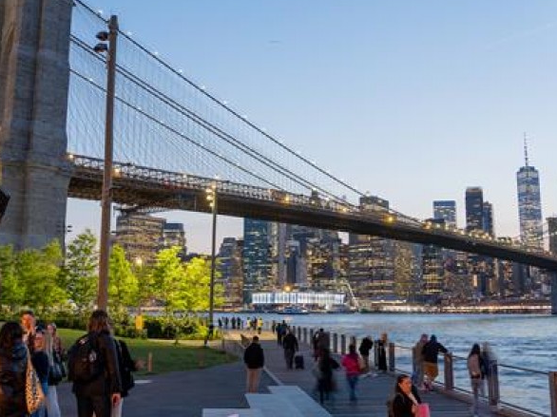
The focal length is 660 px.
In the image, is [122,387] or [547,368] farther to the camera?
[547,368]

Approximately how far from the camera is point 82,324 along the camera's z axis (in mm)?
40701

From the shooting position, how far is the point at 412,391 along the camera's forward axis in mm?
8205

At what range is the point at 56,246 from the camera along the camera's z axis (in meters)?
44.7

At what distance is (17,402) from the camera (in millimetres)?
6351

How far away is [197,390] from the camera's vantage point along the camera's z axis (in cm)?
1726

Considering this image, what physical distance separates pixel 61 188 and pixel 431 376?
126ft

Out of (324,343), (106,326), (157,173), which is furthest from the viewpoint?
(157,173)

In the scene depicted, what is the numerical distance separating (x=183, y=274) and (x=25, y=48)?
2126 cm

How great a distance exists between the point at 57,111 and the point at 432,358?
40499mm

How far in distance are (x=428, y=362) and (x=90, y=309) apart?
112 ft

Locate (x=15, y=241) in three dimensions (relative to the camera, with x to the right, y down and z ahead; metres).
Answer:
(-18.41, 2.33, 46.59)

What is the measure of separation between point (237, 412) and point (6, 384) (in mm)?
4228

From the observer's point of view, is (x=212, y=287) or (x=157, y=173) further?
(x=157, y=173)

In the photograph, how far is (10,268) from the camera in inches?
1617

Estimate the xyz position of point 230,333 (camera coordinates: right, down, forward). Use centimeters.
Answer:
(-391, 1022, 5423)

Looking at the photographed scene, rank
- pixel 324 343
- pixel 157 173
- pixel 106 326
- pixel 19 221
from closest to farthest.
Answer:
pixel 106 326 → pixel 324 343 → pixel 19 221 → pixel 157 173

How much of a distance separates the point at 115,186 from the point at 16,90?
11940mm

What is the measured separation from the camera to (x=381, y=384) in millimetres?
19560

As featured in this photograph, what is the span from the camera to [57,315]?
142 feet

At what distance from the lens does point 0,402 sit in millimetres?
6296

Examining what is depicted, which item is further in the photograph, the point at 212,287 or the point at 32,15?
the point at 32,15

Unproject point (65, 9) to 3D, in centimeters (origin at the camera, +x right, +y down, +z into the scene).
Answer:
(-1677, -1568, 5203)
